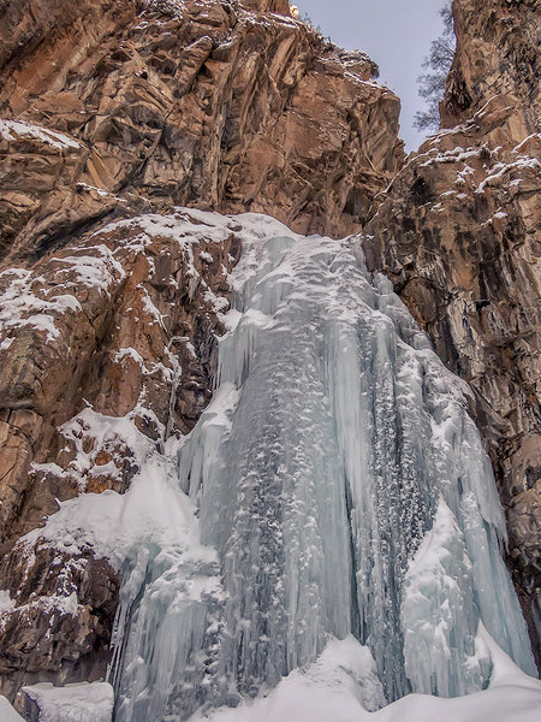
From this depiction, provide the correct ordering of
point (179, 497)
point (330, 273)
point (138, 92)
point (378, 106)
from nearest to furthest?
point (179, 497) → point (330, 273) → point (138, 92) → point (378, 106)

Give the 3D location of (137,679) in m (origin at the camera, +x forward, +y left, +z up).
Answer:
(6.49, 1.49, -3.55)

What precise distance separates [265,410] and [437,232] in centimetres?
435

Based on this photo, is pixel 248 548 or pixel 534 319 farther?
pixel 534 319

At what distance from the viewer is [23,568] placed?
723cm

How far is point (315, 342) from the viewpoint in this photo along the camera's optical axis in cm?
874

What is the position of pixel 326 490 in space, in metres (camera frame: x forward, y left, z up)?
(7.35, -0.71, -1.64)

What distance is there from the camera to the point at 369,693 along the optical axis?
5979 mm

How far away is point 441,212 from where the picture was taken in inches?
376

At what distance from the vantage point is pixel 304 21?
18.1 m

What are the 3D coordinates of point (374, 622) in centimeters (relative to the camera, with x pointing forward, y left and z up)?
(647, -116, -292)

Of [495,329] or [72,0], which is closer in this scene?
[495,329]

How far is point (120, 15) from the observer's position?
1240 centimetres

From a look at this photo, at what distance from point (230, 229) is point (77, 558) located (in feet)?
25.3

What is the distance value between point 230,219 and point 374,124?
6.38m

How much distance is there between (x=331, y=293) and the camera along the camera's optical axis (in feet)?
31.2

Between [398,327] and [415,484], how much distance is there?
2.95m

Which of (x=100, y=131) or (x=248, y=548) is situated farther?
(x=100, y=131)

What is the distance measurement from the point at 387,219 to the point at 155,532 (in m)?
6.74

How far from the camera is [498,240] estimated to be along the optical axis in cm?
907

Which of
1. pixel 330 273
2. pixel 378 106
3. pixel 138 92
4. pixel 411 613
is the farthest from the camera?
pixel 378 106

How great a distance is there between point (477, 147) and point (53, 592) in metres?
9.59

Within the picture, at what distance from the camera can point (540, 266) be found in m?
8.57
